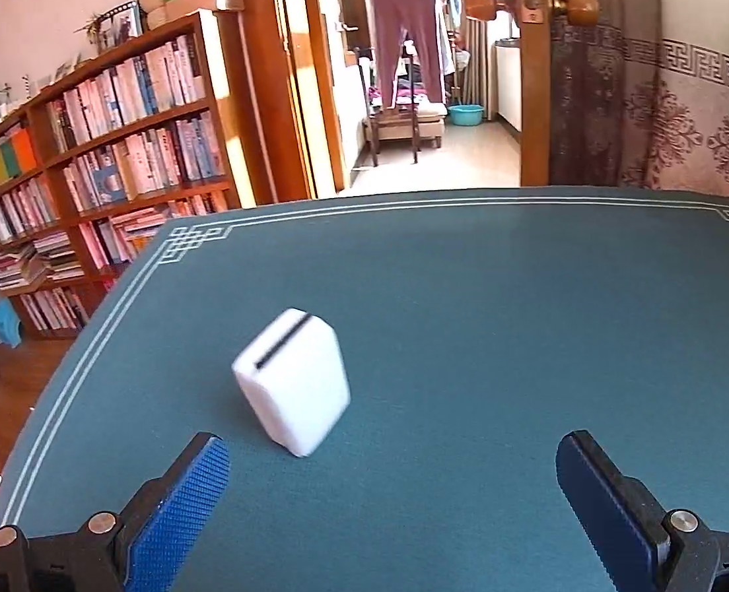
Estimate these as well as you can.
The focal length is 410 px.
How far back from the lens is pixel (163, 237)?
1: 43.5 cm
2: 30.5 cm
1

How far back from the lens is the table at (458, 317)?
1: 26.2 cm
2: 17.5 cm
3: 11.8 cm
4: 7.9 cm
1

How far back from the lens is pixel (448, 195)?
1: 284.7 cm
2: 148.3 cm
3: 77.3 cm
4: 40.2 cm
4

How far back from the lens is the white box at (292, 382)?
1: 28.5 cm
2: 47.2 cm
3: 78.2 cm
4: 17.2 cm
4

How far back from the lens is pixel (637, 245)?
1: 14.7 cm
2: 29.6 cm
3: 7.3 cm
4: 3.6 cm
2

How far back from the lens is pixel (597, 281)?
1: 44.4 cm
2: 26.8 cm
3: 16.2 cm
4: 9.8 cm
2

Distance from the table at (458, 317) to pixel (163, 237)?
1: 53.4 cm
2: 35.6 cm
2

